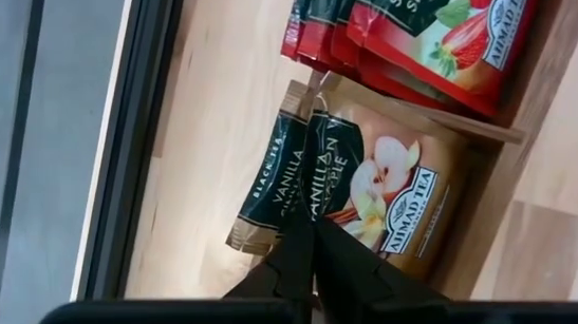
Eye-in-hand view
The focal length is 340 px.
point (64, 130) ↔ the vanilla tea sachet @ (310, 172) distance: 161.3 cm
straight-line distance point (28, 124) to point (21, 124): 4.2 cm
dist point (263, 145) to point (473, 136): 10.5 cm
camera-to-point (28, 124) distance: 148.0 cm
